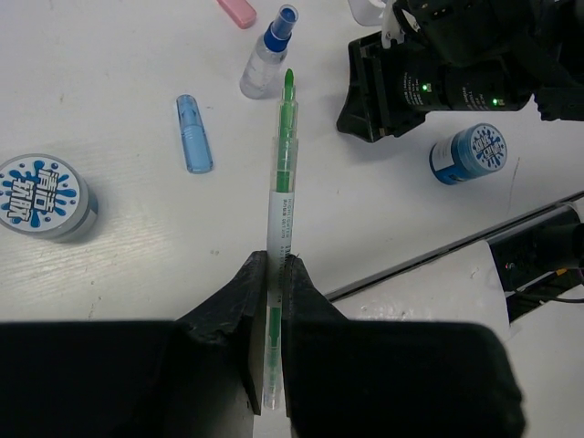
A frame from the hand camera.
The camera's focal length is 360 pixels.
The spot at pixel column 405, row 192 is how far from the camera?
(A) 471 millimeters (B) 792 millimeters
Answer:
A
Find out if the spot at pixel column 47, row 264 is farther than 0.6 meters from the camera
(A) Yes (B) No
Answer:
B
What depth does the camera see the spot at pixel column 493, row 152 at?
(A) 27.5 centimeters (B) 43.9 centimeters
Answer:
B
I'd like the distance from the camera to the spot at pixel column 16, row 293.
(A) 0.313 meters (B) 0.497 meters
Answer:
A
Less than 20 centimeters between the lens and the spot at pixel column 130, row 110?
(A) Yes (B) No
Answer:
B
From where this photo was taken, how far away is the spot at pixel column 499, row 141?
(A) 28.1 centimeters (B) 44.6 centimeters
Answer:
B
